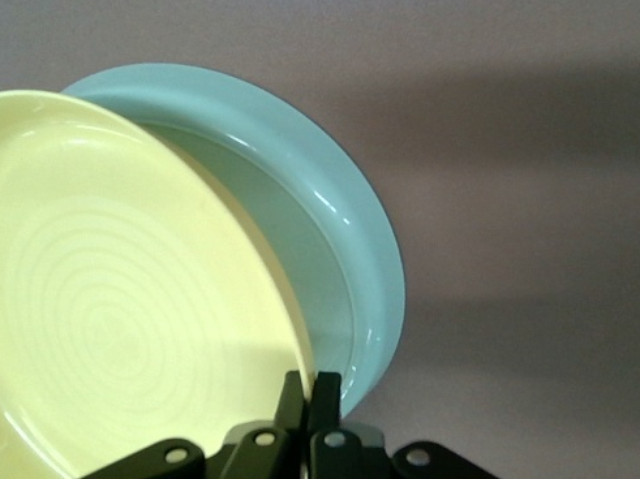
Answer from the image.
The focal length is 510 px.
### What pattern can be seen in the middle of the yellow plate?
It has a pattern of faint concentric rings.

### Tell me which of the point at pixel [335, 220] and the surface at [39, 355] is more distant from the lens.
the surface at [39, 355]

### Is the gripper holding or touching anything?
The black jaws are closed together right by the plates' edges, but it isn't clear whether they are touching or gripping either one.

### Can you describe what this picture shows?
Two round, glossy plates, one pale yellow and one light blue, overlap in front of a plain greyish surface, with black gripper jaws at the bottom.

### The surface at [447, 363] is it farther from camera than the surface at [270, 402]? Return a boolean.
true

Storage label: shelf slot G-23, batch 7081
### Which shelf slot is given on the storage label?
The shelf slot is G-23.

